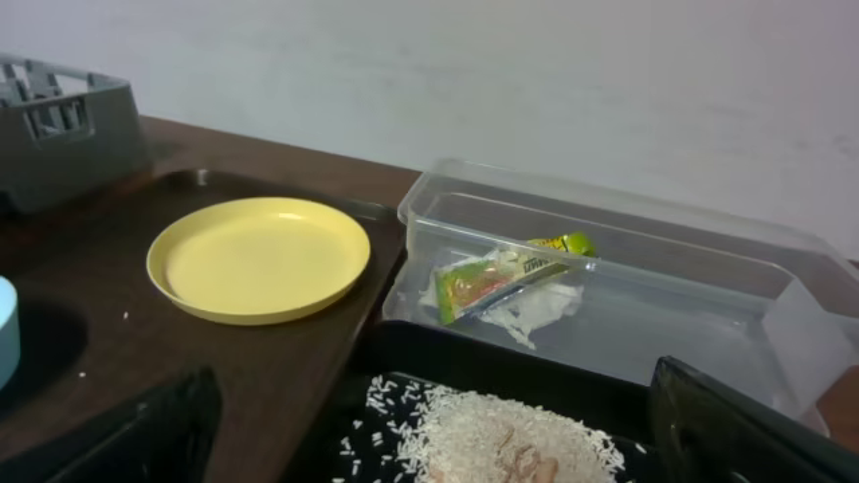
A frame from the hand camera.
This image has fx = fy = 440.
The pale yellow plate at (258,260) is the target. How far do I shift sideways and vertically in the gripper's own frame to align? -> 0.15 m left; 0.11 m down.
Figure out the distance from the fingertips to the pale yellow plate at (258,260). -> 0.34 m.
